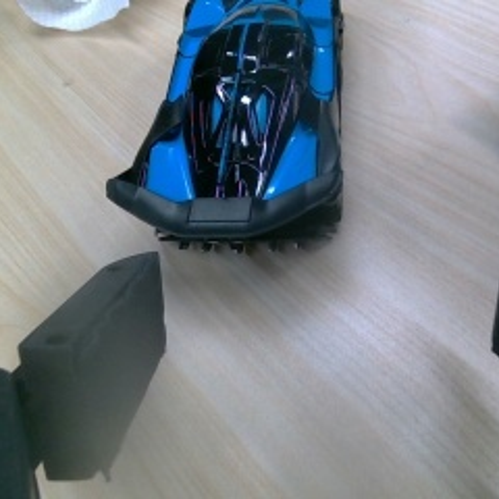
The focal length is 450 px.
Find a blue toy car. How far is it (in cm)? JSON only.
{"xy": [231, 181], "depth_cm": 13.2}
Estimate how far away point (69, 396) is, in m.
0.065
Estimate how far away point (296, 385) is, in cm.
12.6
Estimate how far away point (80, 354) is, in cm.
6.4
